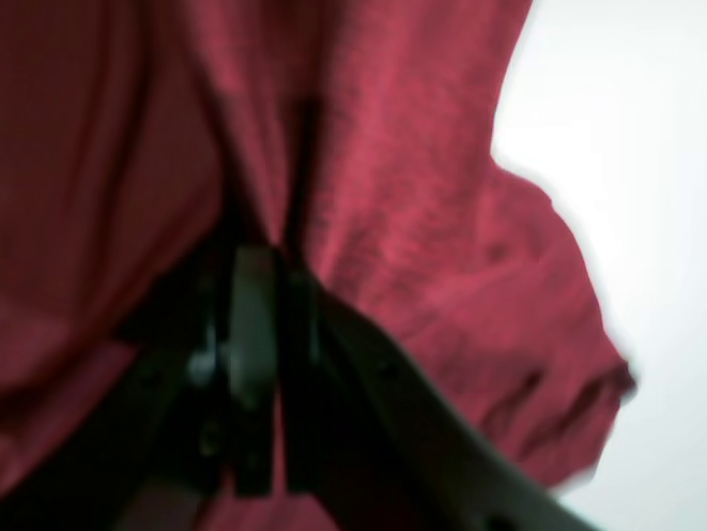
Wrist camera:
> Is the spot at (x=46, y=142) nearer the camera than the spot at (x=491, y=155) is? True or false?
True.
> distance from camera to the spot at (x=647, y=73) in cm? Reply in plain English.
Around 23 cm.
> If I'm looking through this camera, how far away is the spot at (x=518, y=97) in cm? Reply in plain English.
The spot at (x=518, y=97) sits about 21 cm away.
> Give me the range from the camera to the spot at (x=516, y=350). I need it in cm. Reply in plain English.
Estimated at 21 cm.
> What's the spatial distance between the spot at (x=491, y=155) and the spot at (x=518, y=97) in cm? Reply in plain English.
About 3 cm, straight-line.
